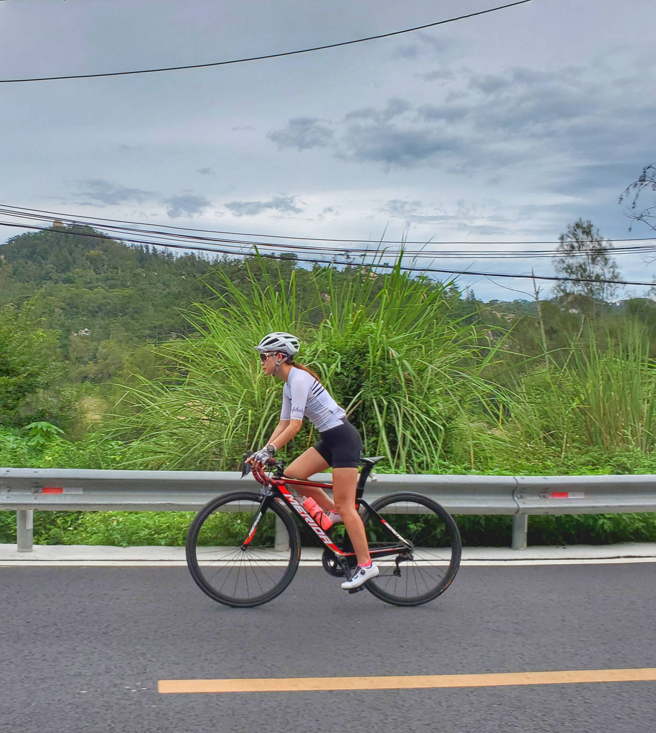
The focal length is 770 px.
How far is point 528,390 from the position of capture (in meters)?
9.32

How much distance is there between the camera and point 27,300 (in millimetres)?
44625

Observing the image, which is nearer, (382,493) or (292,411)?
(292,411)

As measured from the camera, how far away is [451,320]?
28.7 ft

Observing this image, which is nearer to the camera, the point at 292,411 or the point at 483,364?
the point at 292,411

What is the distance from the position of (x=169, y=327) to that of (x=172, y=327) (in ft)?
0.23

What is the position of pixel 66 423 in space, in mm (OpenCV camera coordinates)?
(-14883, 3244, 43719)

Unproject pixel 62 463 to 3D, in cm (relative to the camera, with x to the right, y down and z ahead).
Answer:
(-297, 109, 861)

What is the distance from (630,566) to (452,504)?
1.45 m

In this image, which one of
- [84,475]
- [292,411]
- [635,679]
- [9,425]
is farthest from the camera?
[9,425]

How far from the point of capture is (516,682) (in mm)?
3863

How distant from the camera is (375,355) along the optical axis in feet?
26.3

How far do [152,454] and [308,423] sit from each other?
69.7 inches

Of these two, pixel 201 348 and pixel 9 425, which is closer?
pixel 201 348

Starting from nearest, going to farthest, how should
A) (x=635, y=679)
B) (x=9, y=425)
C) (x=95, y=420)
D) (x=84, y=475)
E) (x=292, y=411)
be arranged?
(x=635, y=679) < (x=292, y=411) < (x=84, y=475) < (x=95, y=420) < (x=9, y=425)

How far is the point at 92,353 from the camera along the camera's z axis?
59594mm

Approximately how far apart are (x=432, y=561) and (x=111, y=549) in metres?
2.64

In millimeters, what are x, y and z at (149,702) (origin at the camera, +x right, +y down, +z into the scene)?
(-826, 1558, 3561)

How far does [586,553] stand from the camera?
253 inches

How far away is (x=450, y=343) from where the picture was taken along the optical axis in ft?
28.1

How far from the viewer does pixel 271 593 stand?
502cm

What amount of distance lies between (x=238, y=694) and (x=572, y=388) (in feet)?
21.3

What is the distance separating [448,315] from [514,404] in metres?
1.29
